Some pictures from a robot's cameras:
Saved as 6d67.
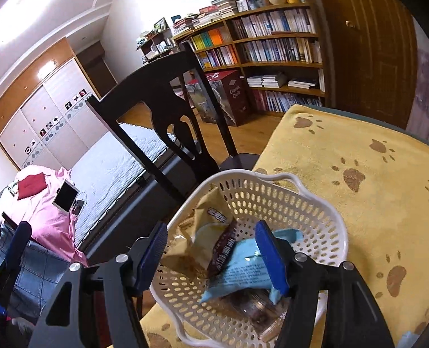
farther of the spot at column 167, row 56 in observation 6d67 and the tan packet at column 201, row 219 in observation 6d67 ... spot at column 167, row 56 in observation 6d67
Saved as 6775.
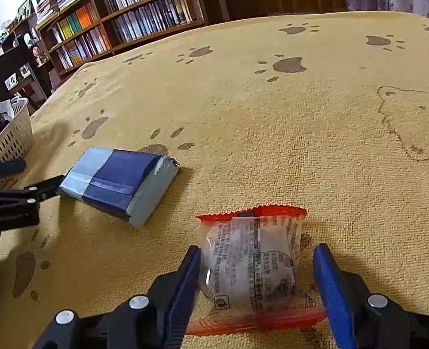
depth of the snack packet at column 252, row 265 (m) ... 0.097
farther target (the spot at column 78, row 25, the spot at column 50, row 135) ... spot at column 78, row 25
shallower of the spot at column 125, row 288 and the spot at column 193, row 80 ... spot at column 125, row 288
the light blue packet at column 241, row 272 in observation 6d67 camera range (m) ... 0.126
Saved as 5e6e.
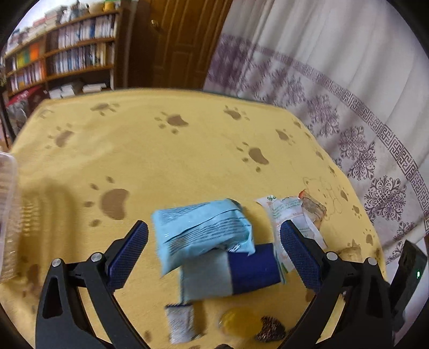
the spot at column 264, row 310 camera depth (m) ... 0.133
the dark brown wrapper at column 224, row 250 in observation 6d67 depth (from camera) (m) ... 0.153
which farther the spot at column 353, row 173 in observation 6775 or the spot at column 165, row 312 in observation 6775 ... spot at column 353, row 173 in observation 6775
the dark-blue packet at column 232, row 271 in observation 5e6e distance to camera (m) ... 0.145
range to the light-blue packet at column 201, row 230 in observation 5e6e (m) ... 0.135
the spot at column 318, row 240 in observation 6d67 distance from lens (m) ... 0.152
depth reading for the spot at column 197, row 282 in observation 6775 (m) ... 0.100
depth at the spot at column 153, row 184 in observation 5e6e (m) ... 0.202
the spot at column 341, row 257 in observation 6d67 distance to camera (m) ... 0.106
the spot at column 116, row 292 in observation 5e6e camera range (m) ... 0.110
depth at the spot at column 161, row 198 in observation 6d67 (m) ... 1.139
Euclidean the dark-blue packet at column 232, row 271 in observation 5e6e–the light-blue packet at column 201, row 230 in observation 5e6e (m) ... 0.058
